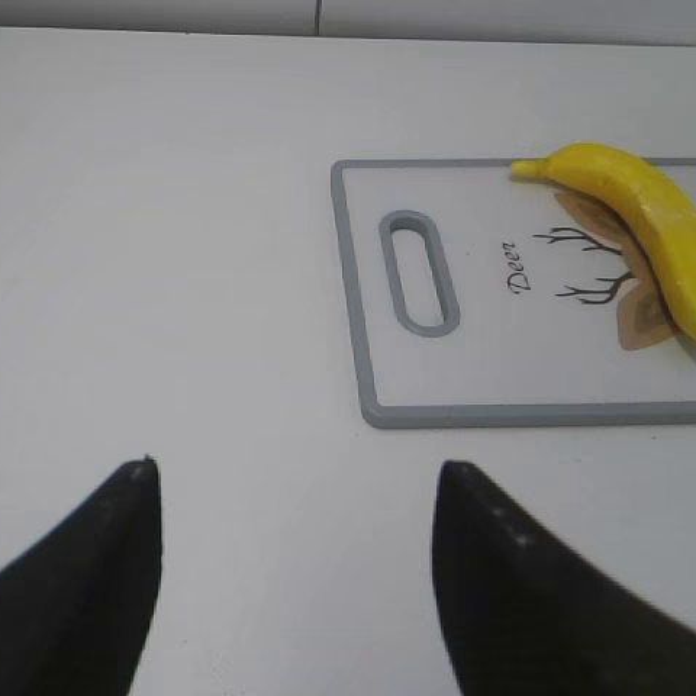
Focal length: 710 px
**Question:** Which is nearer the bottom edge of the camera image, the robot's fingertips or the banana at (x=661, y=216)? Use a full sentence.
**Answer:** The robot's fingertips are closer to the bottom edge than the banana at (x=661, y=216).

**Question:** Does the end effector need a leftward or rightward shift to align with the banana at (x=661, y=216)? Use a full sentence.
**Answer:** To center on the banana at (x=661, y=216), the arm must translate right.

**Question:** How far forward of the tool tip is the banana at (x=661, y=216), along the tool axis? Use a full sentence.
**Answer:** Along where the gripper points, the separation between its tips and the banana at (x=661, y=216) is 355 mm.

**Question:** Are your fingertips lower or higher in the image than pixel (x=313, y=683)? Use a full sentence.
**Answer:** The fingertips are higher in the image.

